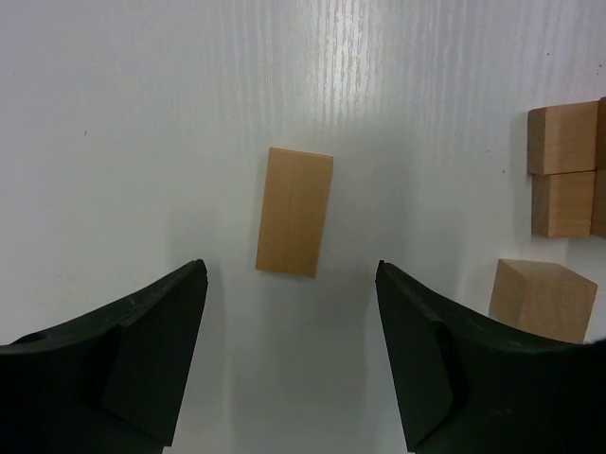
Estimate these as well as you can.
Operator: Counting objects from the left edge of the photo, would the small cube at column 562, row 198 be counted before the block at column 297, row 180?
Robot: no
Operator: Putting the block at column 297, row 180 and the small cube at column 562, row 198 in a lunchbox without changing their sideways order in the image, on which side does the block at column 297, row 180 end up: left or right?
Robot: left
